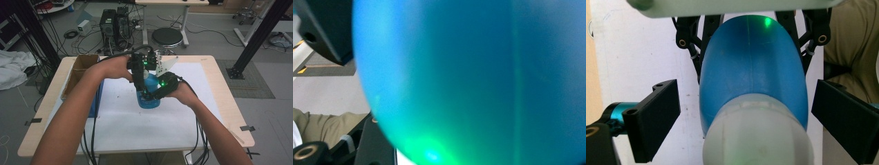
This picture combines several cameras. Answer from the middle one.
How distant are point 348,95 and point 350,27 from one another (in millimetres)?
1213

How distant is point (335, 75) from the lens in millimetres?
1227

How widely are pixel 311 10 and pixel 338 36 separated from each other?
11mm

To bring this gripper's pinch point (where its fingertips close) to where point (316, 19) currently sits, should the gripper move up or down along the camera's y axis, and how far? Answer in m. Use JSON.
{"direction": "up", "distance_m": 0.027}

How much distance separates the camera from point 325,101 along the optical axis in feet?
3.483

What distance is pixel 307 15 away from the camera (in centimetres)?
4.7

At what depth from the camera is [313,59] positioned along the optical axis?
1375 millimetres

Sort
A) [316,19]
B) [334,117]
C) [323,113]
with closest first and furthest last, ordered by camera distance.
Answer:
1. [316,19]
2. [334,117]
3. [323,113]

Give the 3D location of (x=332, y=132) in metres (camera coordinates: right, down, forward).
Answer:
(-0.279, 0.132, 0.390)

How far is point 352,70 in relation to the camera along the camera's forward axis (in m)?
1.249

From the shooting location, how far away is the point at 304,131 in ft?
1.286

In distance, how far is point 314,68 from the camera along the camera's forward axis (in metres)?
1.296

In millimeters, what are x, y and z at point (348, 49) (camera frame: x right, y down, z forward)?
(-37, -13, 60)

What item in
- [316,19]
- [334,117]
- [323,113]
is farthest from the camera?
[323,113]

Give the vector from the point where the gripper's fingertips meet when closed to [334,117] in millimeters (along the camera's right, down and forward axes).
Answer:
(-321, 98, 330)

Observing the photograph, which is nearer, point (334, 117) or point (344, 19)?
point (344, 19)

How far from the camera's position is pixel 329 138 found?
0.382 m

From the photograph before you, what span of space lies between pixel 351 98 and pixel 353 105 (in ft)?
0.235

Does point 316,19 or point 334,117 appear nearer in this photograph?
point 316,19

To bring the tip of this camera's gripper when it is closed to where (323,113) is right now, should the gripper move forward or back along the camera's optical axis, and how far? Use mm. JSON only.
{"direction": "forward", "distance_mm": 880}

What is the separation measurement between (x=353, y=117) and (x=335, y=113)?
72.4cm

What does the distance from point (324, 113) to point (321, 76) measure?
402 millimetres

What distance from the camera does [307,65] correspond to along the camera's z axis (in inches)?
52.31

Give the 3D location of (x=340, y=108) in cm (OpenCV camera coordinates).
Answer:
(-67.0, 17.9, 101.7)

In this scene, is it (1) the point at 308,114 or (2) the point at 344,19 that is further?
(1) the point at 308,114

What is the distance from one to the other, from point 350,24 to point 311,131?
0.474m

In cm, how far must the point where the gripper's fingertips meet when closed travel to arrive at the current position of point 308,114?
52.8
